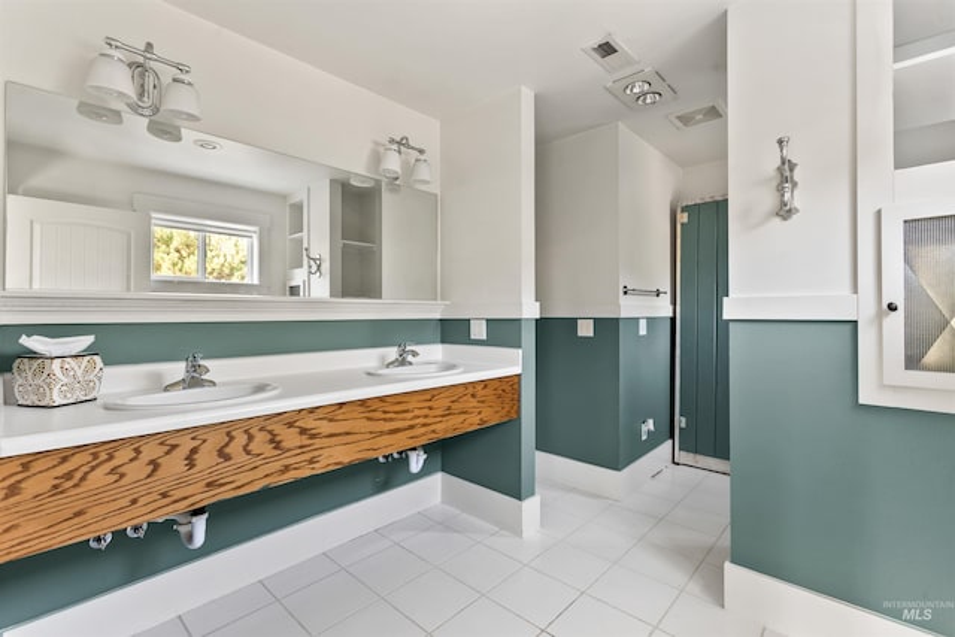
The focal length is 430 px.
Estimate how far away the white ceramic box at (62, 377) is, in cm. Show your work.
Edges: (11, 382), (102, 379)
Actual size ~ 25.7 cm
Apparent size = sqrt((102 - 11)**2 + (382 - 379)**2) = 91 px
Distance from the camera = focal length * actual size / apparent size = 430 * 25.7 / 91 = 121.4 cm
